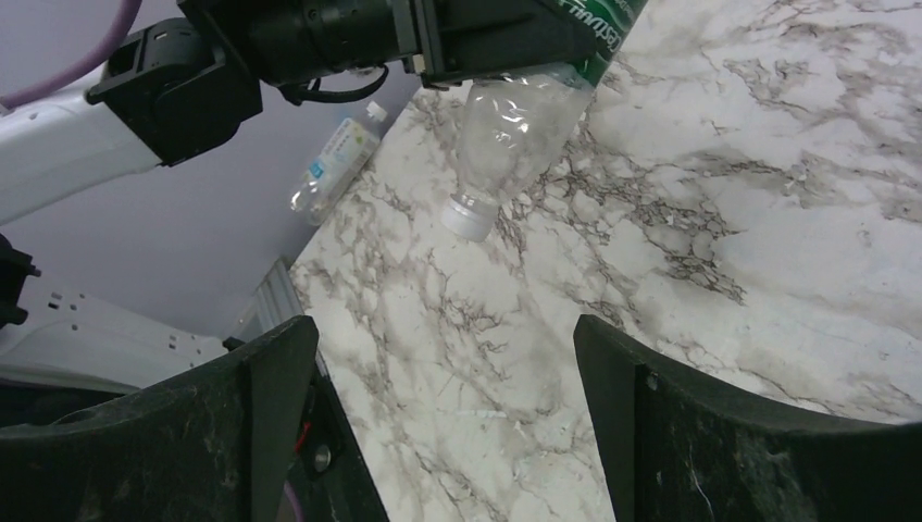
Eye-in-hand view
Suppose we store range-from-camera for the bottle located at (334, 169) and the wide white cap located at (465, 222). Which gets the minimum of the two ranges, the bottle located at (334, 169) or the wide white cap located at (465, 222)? The wide white cap.
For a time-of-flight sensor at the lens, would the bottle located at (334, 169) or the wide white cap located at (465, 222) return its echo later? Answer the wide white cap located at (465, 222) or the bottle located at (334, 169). The bottle.
